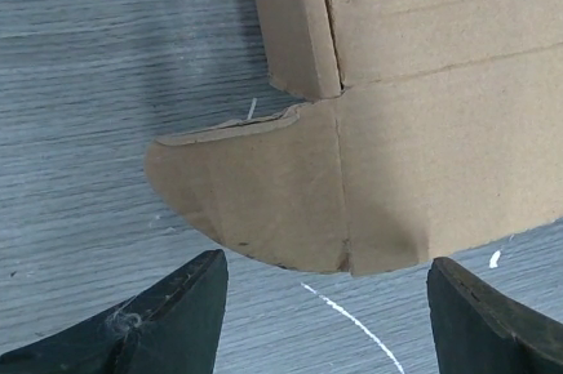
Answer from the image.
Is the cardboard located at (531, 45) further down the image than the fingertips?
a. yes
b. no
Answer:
b
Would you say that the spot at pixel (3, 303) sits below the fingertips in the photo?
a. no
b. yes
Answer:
b
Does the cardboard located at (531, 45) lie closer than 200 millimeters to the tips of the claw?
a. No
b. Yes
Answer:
b
